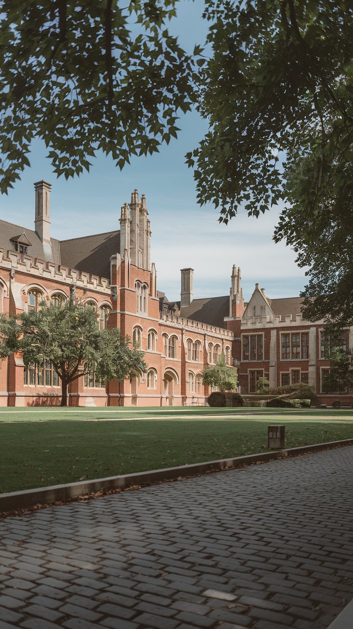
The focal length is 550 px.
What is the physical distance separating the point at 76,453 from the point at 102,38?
6600 millimetres

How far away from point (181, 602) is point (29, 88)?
6.19m

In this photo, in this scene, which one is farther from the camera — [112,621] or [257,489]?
[257,489]

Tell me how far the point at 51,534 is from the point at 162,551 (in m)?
1.12

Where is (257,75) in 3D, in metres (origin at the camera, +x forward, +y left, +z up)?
(8.81, -1.29, 3.81)

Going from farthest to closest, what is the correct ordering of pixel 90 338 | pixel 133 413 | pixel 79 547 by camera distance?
pixel 90 338
pixel 133 413
pixel 79 547

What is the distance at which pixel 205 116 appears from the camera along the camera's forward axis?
12711mm

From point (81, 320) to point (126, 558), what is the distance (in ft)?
102

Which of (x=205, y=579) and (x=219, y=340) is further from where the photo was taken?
(x=219, y=340)

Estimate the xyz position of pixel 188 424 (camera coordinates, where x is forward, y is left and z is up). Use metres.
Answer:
(19.69, -0.42, -3.91)

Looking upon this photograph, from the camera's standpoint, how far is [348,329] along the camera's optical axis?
5819 cm

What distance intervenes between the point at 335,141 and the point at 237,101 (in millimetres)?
1937

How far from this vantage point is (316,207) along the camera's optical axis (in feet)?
37.4

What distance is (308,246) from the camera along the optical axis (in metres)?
16.1

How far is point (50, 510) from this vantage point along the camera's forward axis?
602 centimetres

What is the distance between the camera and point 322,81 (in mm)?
7863

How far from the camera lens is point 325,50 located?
791 centimetres

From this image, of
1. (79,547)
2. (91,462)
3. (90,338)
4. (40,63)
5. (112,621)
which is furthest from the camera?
(90,338)

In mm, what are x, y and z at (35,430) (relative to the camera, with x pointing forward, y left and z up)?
(14586, 3736, -3064)

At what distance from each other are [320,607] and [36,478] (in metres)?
4.47

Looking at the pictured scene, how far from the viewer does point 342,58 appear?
25.9 ft

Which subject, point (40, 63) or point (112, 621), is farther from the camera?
point (40, 63)

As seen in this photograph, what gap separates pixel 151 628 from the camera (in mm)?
3059
